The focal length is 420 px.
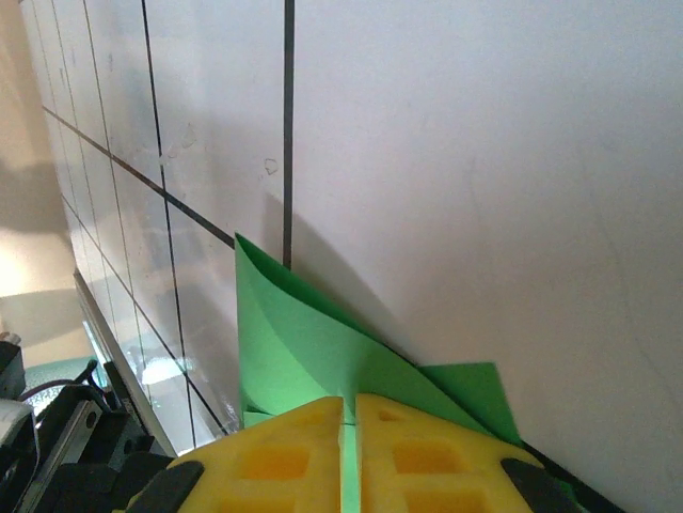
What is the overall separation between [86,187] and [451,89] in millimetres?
370

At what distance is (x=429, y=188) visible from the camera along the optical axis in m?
0.07

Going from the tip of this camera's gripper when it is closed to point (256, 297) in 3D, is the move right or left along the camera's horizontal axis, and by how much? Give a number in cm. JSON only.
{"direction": "left", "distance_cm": 2.4}

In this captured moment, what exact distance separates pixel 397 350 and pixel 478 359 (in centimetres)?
2.0

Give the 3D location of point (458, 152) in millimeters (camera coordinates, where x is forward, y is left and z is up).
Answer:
(65, -18, 17)

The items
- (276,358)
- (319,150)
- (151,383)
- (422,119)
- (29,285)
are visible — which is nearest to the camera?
(422,119)

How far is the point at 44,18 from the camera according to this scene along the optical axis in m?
0.33

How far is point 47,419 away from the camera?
154 mm

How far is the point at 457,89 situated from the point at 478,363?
0.04 metres

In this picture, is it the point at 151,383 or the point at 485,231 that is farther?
the point at 151,383

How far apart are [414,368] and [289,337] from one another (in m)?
0.04

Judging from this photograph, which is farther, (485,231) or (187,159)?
(187,159)

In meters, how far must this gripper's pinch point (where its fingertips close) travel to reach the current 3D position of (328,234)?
0.04

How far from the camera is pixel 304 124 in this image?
0.09 meters

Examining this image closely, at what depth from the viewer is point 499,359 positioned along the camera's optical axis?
0.220 feet

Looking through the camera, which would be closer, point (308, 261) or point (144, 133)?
point (308, 261)

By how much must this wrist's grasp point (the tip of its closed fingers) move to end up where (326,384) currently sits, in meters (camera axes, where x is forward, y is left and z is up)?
(0.007, 0.006, 0.005)

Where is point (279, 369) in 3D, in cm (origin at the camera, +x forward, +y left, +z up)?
(11.3, 1.7, -2.9)

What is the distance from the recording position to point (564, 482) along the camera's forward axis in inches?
2.46

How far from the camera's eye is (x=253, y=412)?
13.0 cm

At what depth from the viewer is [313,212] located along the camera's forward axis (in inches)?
3.89

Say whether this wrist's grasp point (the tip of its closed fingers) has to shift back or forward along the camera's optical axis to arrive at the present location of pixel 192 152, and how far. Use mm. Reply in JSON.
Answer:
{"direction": "forward", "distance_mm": 56}

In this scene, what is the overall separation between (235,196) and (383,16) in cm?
7.4

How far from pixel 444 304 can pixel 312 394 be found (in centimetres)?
4.9

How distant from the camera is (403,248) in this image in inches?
3.09

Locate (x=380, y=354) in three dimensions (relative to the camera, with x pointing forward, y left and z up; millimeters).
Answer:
(86, -8, -19)

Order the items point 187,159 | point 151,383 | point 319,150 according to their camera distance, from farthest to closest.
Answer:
point 151,383, point 187,159, point 319,150
